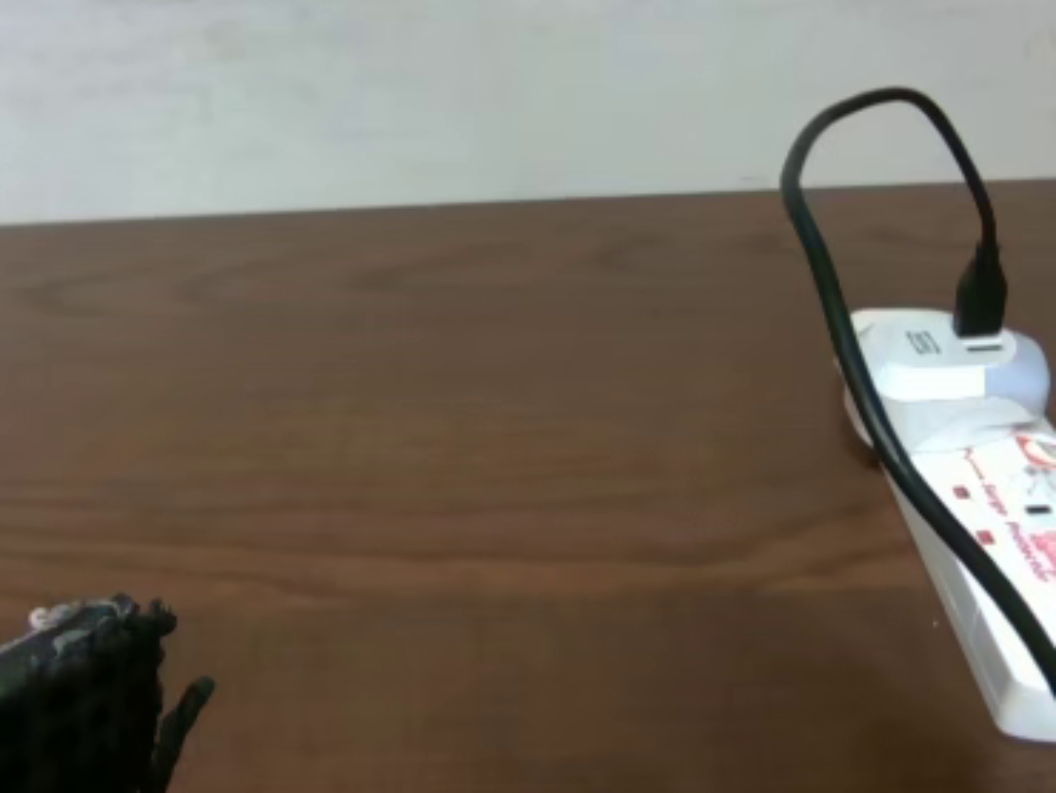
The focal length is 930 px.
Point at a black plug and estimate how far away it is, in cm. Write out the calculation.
Location: (983, 295)
Endpoints: (976, 334), (988, 246)
Span in the image = sqrt((988 - 976)^2 + (334 - 246)^2) = 89 px
Physical span: about 3.3 cm
Depth = focal length * physical span / span in the image = 930 * 3.3 / 89 = 34.5 cm
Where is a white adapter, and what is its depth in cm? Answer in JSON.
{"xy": [963, 389], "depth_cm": 32.6}
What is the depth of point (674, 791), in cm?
25.9
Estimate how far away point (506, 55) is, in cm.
56.9
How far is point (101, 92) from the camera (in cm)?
58.0
